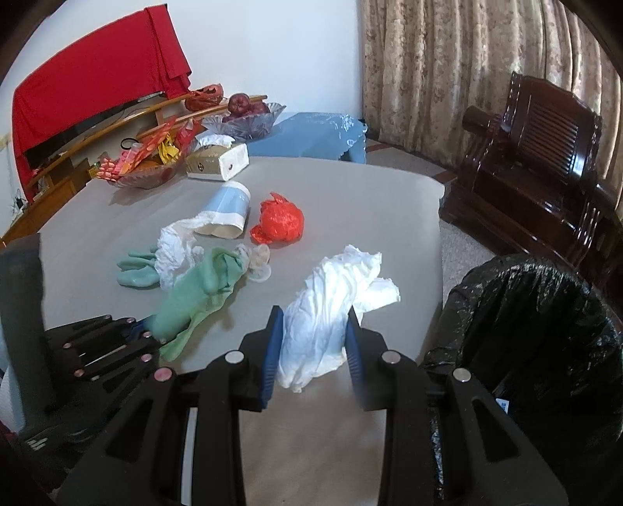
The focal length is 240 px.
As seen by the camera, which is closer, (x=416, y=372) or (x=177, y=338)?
(x=416, y=372)

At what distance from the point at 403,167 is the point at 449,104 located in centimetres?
69.6

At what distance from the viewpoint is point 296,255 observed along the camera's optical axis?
0.271 meters

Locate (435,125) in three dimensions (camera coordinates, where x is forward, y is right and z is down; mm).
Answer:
(1572, 1012, -1071)

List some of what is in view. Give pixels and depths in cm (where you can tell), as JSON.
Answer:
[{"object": "black trash bag", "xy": [545, 331]}, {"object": "crumpled white tissue", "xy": [334, 299], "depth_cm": 11.9}]

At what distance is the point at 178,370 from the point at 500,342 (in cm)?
40.1

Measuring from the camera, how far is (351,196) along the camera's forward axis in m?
0.360

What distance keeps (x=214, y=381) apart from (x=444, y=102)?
2114mm

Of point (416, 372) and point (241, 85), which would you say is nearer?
point (416, 372)

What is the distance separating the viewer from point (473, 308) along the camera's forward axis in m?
0.166

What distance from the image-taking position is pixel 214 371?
0.066 meters

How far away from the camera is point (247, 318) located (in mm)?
213

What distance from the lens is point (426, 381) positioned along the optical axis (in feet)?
0.211

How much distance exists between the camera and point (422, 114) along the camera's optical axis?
1624 mm

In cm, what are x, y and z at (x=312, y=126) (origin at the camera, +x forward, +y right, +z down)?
(72.6, -0.3, -43.8)

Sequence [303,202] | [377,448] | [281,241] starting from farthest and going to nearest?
1. [303,202]
2. [281,241]
3. [377,448]

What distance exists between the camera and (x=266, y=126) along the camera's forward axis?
618 millimetres

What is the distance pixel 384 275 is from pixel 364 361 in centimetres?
17.7
